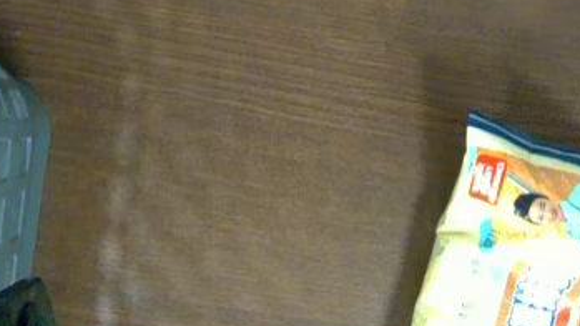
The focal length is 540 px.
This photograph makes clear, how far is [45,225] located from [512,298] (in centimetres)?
30.2

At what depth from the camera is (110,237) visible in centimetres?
36.9

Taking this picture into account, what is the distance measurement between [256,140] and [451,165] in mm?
126

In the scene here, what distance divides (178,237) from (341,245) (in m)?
0.11

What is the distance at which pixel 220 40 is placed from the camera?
1.149 ft

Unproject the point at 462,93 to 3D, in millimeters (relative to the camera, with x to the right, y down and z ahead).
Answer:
(111, -44, 337)

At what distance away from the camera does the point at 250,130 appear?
0.35m

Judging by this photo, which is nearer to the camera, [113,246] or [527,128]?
[527,128]

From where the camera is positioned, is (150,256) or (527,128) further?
(150,256)

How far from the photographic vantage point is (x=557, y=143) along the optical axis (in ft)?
1.09

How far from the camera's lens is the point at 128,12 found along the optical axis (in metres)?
0.35

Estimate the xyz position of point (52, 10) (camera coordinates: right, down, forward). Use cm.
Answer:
(-15.8, -10.2, 36.0)

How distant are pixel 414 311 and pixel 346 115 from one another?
130mm

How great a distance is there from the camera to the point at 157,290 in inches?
14.54

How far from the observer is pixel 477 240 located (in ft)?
1.05

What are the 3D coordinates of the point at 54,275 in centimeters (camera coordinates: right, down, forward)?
(-15.6, 7.4, 37.5)

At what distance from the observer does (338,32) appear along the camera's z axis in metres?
0.34

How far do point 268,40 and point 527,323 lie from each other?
0.23 metres

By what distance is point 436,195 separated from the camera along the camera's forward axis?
344 millimetres

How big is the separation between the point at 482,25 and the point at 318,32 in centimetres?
10.6
